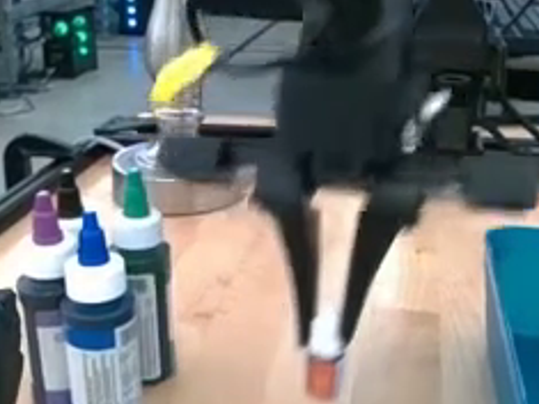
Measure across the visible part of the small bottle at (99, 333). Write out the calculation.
Physical size ≈ 3.1 cm
Opposite edges: (68, 336), (136, 331)
Size in the image = √((136 - 68)² + (336 - 331)²) = 68 px
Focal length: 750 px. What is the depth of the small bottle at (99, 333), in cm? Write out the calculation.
Distance from the camera = focal length × physical size / size in the image = 750 × 3.1 / 68 = 34.2 cm
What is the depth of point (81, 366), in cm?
34.1
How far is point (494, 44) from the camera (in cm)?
70.0
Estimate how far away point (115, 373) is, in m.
0.345
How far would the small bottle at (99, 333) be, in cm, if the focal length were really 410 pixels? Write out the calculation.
Distance from the camera = focal length × physical size / size in the image = 410 × 3.1 / 68 = 18.7 cm
